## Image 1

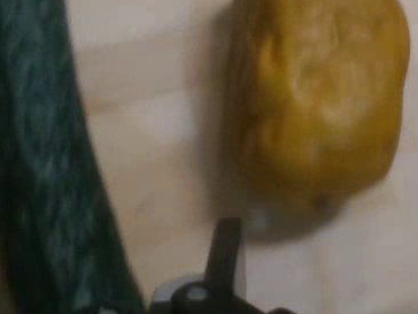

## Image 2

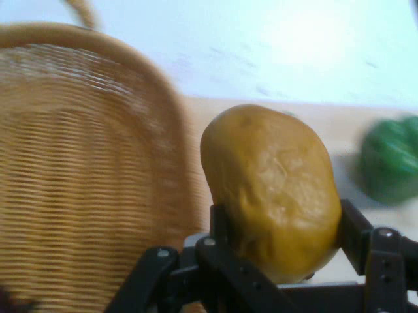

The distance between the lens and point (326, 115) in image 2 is forty-four centimetres.
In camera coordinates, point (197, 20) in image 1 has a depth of twenty-six centimetres.
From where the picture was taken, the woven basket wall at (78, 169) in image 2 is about thirty-four centimetres away.
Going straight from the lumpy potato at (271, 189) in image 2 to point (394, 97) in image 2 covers thirty-seven centimetres.
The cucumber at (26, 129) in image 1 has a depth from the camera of twenty-one centimetres.
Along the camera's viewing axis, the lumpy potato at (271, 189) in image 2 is fifteen centimetres out.
